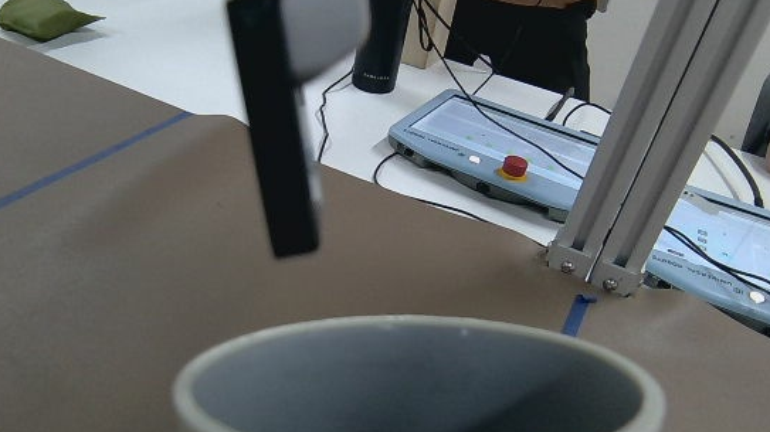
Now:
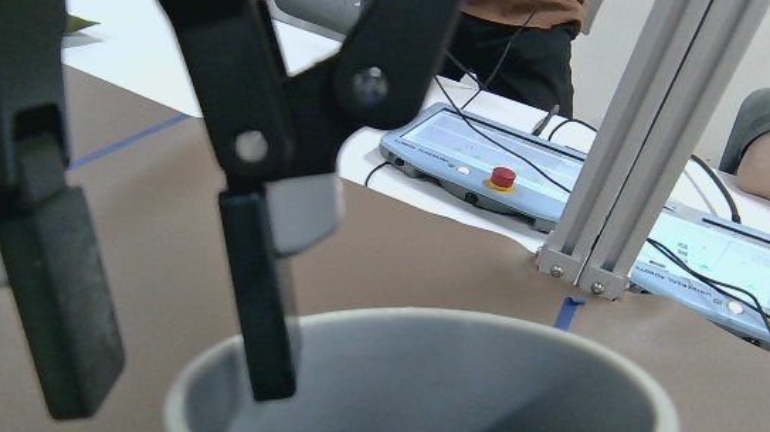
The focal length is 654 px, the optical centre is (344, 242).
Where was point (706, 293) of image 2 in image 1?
[727, 282]
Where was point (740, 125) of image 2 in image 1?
[764, 103]
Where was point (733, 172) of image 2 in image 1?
[757, 152]
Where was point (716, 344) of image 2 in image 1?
[735, 341]
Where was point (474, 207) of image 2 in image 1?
[485, 197]
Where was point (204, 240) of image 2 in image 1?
[204, 243]
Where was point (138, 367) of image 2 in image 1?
[134, 380]
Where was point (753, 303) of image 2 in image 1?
out of view
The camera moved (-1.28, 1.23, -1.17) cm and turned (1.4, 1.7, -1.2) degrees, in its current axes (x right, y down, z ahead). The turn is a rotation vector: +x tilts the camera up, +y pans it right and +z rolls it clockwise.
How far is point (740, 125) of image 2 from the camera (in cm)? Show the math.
Same point in image 1: (764, 103)
Lens distortion: small
Corrected for the turn = (764, 103) rotated by (-1.4, -1.7, 1.2) degrees = (738, 130)
Parallax in y = 130 - 125 = 5 px, too small to triangulate
Depth by eye: about 111.8 cm
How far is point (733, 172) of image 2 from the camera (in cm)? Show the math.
Same point in image 1: (757, 152)
Lens distortion: small
Corrected for the turn = (757, 152) rotated by (-1.4, -1.7, 1.2) degrees = (731, 178)
Parallax in y = 178 - 172 = 6 px, too small to triangulate
Depth by eye: about 109.6 cm
